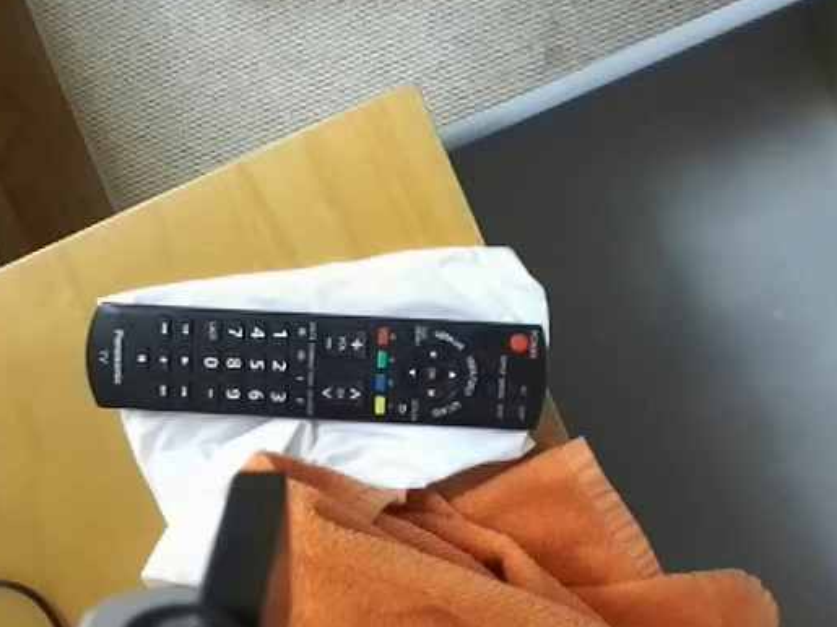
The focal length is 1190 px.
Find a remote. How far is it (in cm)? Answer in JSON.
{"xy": [395, 371], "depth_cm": 55.2}
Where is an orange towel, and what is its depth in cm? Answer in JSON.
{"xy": [481, 601], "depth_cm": 46.2}
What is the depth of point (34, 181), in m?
1.369
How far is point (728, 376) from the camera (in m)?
0.810
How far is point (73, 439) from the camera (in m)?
0.590
